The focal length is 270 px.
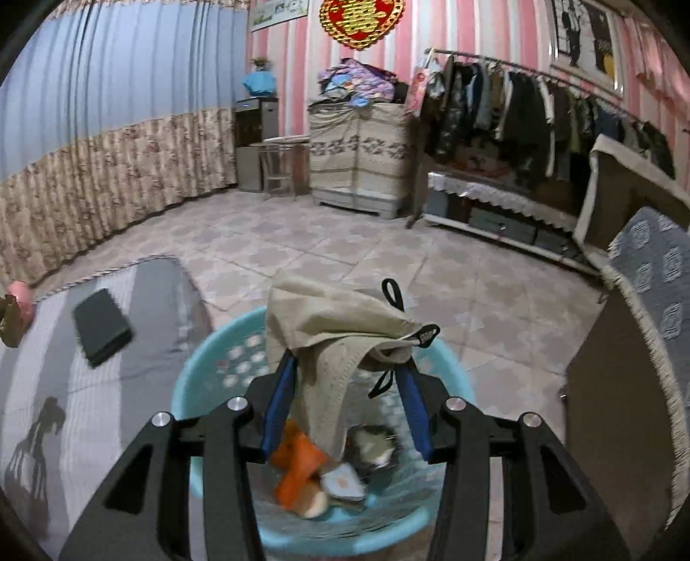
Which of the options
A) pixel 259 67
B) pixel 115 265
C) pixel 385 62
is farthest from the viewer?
pixel 259 67

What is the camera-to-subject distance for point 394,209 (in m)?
1.933

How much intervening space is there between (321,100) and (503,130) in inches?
51.34

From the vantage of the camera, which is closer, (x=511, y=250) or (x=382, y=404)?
(x=382, y=404)

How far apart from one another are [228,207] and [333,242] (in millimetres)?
1231

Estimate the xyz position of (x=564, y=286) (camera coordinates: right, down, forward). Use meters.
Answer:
(1.404, 0.032, 1.284)

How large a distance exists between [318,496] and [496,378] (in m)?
0.759

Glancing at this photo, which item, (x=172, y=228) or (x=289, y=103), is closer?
(x=172, y=228)

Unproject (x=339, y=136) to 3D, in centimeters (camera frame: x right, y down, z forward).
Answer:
(-3.9, -106.4, 177.4)

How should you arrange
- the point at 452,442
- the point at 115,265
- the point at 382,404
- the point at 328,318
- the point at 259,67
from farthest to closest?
the point at 259,67 > the point at 115,265 > the point at 382,404 > the point at 328,318 > the point at 452,442

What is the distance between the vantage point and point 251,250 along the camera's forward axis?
148.7 centimetres

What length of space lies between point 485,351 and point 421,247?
2.784 ft

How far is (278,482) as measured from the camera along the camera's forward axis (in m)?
0.286

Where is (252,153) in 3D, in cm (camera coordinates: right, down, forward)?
(-95.6, -131.1, 241.8)

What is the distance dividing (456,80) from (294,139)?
151.1 cm

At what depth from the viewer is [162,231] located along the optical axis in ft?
5.790

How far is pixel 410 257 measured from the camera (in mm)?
1461

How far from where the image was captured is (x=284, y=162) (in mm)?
2438

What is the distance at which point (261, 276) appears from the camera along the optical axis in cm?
125.9

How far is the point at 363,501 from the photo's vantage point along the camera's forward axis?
0.914 feet

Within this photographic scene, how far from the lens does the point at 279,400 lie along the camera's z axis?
0.080m

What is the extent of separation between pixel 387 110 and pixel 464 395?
184.1cm
